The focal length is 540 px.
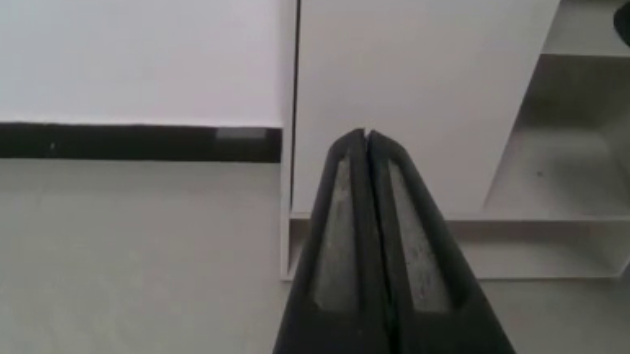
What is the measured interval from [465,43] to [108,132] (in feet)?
2.114

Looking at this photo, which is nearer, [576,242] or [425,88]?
[425,88]

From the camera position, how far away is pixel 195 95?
2.998ft

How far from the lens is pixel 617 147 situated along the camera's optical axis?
85.3 centimetres

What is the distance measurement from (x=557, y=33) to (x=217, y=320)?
61.0 cm

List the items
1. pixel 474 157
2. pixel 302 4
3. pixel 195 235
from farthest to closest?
1. pixel 195 235
2. pixel 474 157
3. pixel 302 4

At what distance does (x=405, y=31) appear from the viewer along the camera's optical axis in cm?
55.3

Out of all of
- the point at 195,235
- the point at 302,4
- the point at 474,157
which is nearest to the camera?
the point at 302,4

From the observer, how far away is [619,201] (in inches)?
31.53

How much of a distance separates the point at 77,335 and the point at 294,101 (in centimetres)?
45.0

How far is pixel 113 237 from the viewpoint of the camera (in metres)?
0.852

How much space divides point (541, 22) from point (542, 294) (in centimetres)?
48.0

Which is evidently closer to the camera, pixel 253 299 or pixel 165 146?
pixel 253 299

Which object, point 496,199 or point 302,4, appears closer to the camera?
point 302,4

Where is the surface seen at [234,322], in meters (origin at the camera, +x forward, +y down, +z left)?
(0.766, 0.209, 0.118)

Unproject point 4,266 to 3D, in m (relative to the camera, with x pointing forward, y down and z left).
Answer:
(0.800, 0.135, 0.470)

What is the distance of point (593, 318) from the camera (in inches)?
32.63

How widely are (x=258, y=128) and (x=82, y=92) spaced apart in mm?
302

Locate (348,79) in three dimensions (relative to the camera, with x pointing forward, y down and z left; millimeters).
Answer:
(583, -108, -35)

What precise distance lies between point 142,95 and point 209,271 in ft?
1.066

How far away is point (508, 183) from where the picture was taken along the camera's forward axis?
0.809 m

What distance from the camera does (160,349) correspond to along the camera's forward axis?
727mm

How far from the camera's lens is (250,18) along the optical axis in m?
0.834
